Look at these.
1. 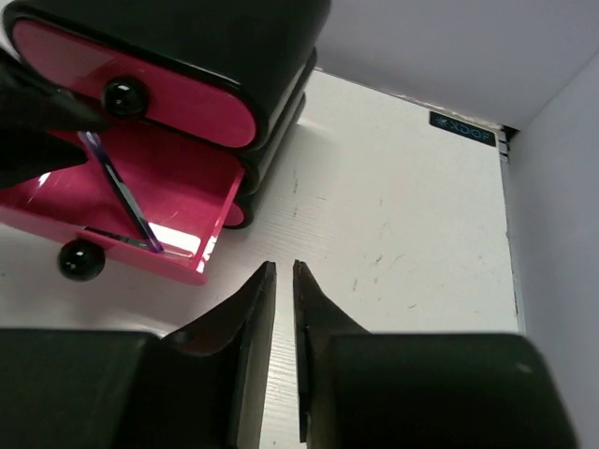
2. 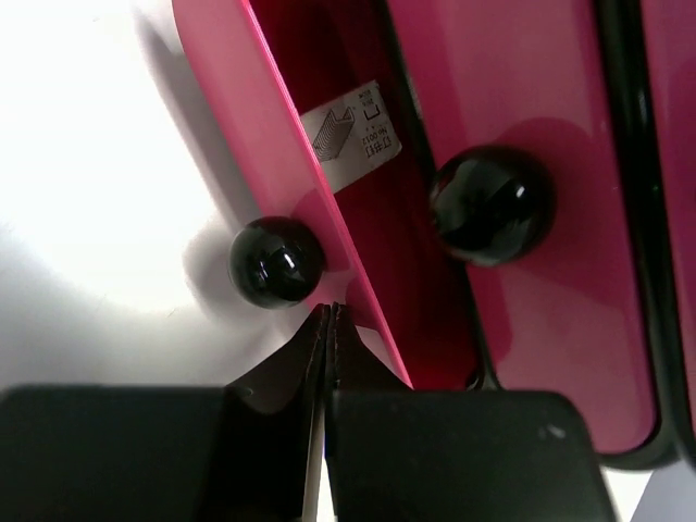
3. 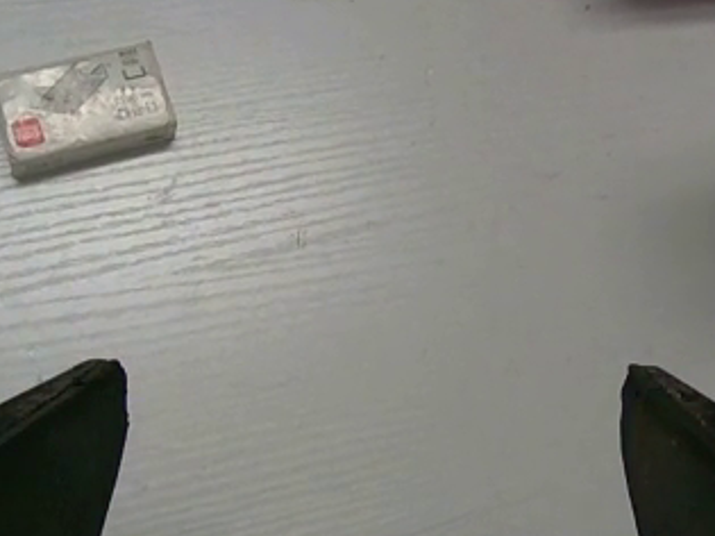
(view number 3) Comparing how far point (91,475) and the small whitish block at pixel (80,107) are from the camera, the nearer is point (91,475).
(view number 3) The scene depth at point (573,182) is 0.352 m.
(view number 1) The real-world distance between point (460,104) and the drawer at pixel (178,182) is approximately 0.482 m.
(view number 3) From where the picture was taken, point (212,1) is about 0.326 m away.
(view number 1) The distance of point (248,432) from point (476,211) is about 0.464 m.
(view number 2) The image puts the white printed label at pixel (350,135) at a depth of 0.163 m.
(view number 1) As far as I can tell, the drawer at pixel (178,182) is 0.318 m from the camera.
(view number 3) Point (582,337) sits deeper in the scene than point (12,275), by 0.050 m.
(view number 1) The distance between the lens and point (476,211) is 0.474 m.
